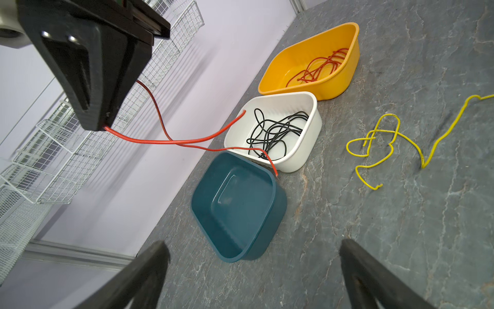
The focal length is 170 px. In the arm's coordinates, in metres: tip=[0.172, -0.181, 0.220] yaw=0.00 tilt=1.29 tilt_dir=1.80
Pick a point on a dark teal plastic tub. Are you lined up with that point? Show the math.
Dark teal plastic tub: at (239, 197)
Where the gripper would land if lowered vertically: (353, 291)
Gap right in the image ≈ -0.190 m
Gap up in the image ≈ 0.187 m
Image right, in the arm's axes = (cos(yaw), sin(yaw)) = (cos(0.00), sin(0.00)) = (1.000, 0.000)
Image up, in the arm's axes = (-sin(yaw), cos(yaw)) = (0.000, 1.000)
Move = gap right × image right + gap up × image up = -0.190 × (1.000, 0.000) + 0.187 × (0.000, 1.000) = (-0.190, 0.187) m
New position = tip + move = (0.172, -0.181) + (-0.190, 0.187) = (-0.018, 0.006) m
Distance to move = √((-0.190)² + 0.187²) = 0.267 m
Lined up (within 0.02 m)? 0.267 ≥ 0.02, so no
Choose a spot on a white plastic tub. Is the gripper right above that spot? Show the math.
White plastic tub: at (282, 105)
Where the gripper would land if lowered vertically: (353, 291)
Gap right in the image ≈ -0.021 m
Gap up in the image ≈ 0.351 m
Image right, in the arm's axes = (cos(yaw), sin(yaw)) = (cos(0.00), sin(0.00)) = (1.000, 0.000)
Image up, in the arm's axes = (-sin(yaw), cos(yaw)) = (0.000, 1.000)
Move = gap right × image right + gap up × image up = -0.021 × (1.000, 0.000) + 0.351 × (0.000, 1.000) = (-0.021, 0.351) m
New position = tip + move = (0.172, -0.181) + (-0.021, 0.351) = (0.151, 0.170) m
Distance to move = √((-0.021)² + 0.351²) = 0.352 m
Lined up (within 0.02 m)? 0.352 ≥ 0.02, so no
